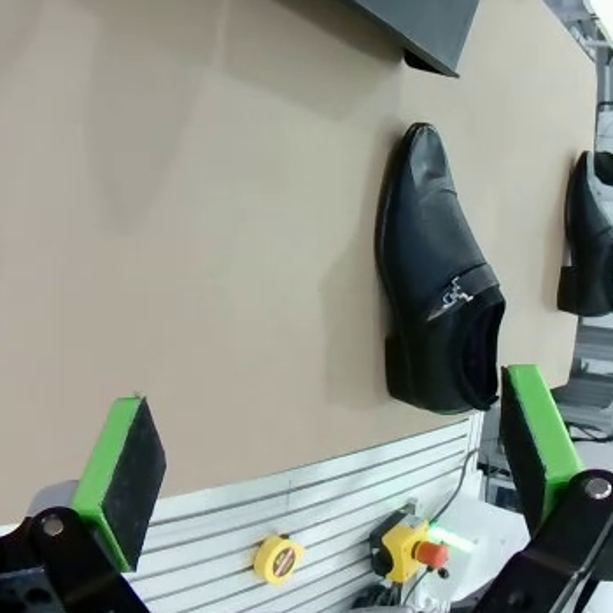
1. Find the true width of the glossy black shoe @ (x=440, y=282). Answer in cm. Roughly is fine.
That'd be about 10 centimetres.
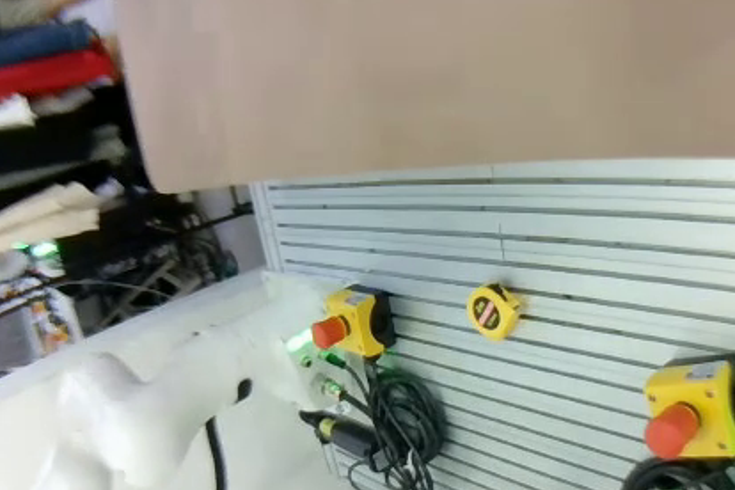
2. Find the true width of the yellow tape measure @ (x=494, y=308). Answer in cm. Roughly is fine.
That'd be about 6 centimetres.
